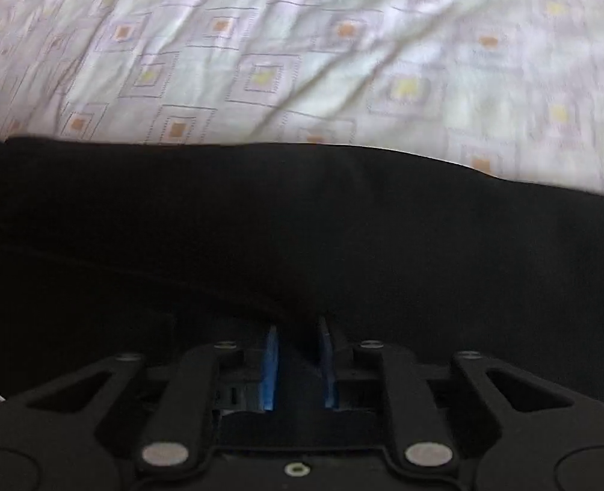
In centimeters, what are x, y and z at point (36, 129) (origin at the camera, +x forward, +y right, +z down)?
(29.6, -20.6, -8.7)

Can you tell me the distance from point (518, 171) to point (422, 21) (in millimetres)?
113

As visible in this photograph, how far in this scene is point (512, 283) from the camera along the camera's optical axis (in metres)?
0.166

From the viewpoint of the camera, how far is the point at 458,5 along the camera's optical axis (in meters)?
0.243

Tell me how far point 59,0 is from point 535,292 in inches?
18.12

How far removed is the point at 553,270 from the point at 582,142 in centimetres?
9.1

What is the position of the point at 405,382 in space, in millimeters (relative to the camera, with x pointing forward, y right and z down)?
(79, 19, 26)

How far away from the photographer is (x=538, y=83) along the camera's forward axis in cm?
21.8

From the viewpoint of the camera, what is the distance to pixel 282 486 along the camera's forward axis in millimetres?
53

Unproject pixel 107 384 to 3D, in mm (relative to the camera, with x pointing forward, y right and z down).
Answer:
(76, -36, 27)

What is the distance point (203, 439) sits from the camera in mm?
62

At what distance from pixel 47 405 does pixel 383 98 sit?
0.221 metres

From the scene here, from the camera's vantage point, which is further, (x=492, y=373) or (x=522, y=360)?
(x=522, y=360)

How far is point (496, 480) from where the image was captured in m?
0.050

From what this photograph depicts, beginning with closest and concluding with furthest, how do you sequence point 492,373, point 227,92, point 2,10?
point 492,373, point 227,92, point 2,10

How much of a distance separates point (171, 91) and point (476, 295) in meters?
0.222

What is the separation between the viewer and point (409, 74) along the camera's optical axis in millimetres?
237

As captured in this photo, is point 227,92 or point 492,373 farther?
point 227,92

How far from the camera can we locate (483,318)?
165mm

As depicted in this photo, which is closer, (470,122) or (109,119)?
(470,122)

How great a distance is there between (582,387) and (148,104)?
0.291 m

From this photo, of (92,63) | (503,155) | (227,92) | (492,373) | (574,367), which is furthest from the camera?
(92,63)

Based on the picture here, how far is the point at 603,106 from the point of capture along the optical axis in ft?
0.671
